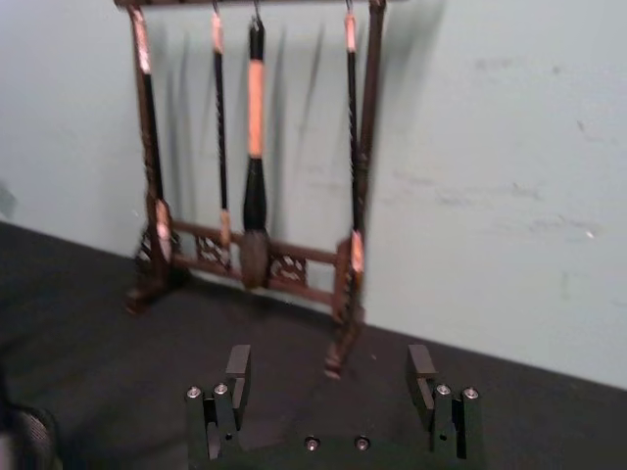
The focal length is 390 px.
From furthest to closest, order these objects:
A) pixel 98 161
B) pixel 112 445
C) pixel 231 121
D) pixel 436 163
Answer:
1. pixel 98 161
2. pixel 231 121
3. pixel 436 163
4. pixel 112 445

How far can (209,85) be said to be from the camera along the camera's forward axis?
0.442 m

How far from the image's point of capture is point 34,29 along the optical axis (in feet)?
1.763

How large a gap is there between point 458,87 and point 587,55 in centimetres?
9.3

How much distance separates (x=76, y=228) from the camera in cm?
63.9

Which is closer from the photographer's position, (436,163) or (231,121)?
(436,163)

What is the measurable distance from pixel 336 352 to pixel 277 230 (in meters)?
0.162

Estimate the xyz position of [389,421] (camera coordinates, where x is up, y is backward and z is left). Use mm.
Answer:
(-157, -323, -66)

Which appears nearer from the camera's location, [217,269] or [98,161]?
[217,269]

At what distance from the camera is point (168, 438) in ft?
0.999

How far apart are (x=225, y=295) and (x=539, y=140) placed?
1.271 ft

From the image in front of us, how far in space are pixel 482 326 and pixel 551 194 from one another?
0.147m

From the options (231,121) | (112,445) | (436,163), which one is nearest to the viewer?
(112,445)

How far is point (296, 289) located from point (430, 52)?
0.853 ft

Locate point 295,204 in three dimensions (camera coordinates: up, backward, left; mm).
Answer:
(36, -442, 18)

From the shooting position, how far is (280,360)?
39.1 centimetres

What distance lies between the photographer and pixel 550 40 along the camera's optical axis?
30.0cm

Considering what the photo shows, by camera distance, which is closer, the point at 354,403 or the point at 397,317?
the point at 354,403

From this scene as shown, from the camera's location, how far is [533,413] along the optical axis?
1.089 feet

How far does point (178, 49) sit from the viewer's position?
17.40 inches

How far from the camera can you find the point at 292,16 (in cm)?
37.5

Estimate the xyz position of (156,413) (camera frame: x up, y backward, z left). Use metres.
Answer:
(-0.152, -0.326, 0.132)

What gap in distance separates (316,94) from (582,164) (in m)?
0.245
